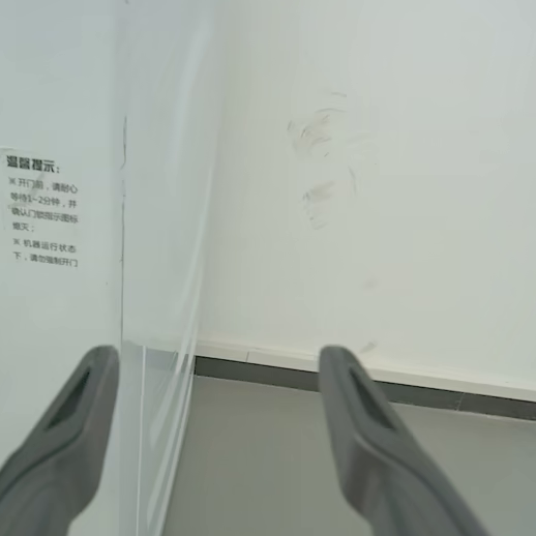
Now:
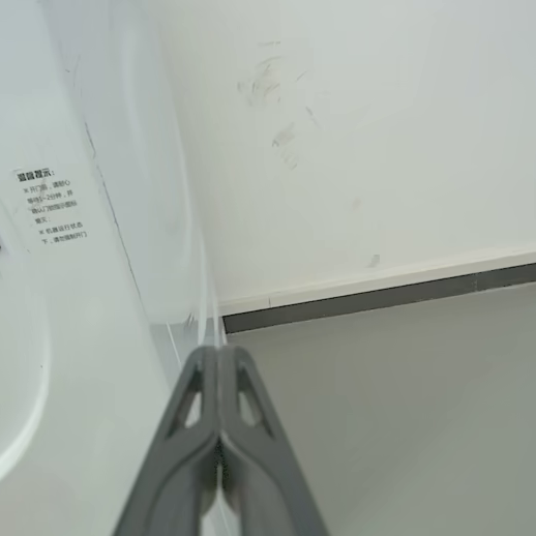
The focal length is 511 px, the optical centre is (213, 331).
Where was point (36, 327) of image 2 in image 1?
out of view
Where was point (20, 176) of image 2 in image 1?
[10, 159]
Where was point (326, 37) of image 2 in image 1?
[395, 108]
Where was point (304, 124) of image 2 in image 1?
[344, 188]
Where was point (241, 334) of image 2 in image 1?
[209, 379]
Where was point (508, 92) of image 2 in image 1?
out of view
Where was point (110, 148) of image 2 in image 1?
[143, 160]
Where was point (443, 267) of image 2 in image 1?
[434, 376]
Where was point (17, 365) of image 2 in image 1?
out of view
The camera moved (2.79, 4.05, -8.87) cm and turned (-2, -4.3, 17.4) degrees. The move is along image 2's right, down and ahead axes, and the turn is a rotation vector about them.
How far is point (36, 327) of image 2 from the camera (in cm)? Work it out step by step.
In image 1: out of view, so can't triangulate
Depth by eye ≈ 38.6 cm
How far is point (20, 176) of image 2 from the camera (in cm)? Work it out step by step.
In image 1: (10, 159)
Lens distortion: small
Corrected for the turn = (10, 159) rotated by (2, 4.3, -17.4) degrees = (7, 207)
Shift in y = 207 - 176 = 31 px
Pixels from centre = 207 - 331 = -124 px
Depth = (focal length · move down - pixels from centre · move ahead) / shift = (511 · 4.05 - (-124) · (-8.87)) / 31 = (2069.55 - 1099.88) / 31 = 969.67 / 31 = 31.3 cm
